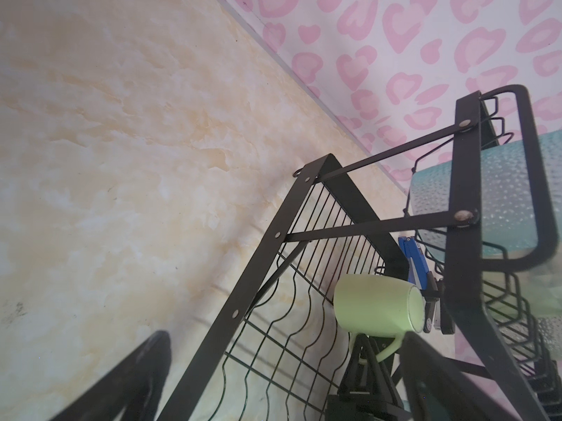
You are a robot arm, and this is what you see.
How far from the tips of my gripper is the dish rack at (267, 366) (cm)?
about 26.1 cm
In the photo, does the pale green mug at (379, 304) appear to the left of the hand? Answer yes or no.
no
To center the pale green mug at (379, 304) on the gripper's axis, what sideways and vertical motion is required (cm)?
13.4 cm to the right and 16.1 cm down
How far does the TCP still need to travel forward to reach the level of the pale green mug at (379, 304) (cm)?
about 16.8 cm
